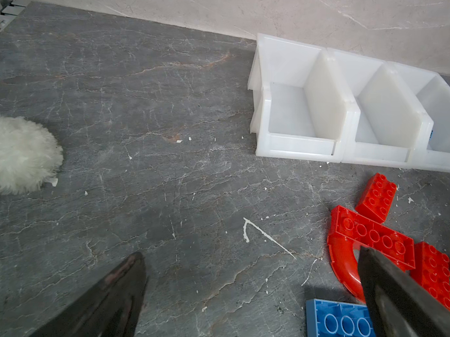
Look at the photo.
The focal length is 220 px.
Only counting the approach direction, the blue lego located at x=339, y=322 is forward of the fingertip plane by 4.5 cm.
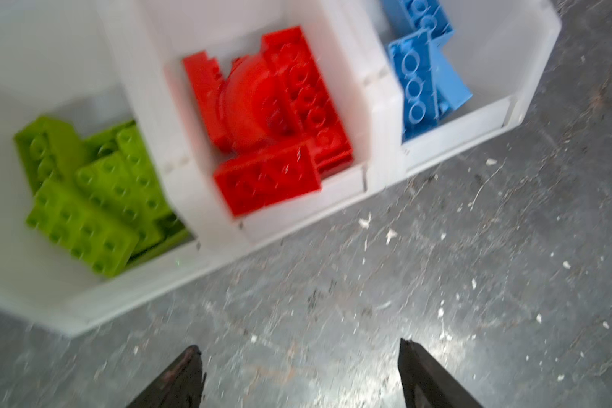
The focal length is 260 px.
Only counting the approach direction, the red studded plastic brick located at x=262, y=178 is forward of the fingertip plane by 9.7 cm.
